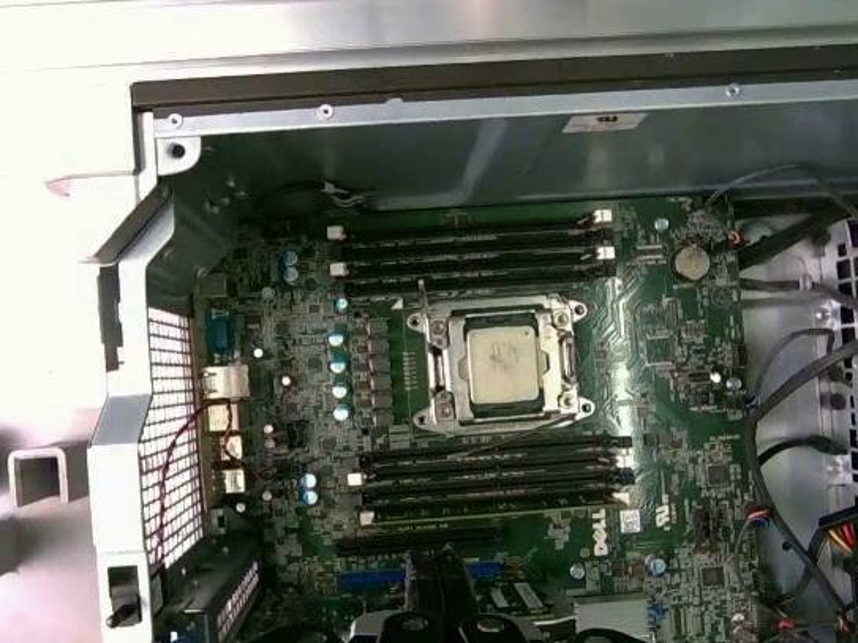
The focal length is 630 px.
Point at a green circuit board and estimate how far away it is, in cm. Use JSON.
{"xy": [316, 302], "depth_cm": 35.4}
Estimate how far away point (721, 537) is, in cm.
35.8
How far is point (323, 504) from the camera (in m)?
0.35
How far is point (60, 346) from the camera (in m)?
0.36
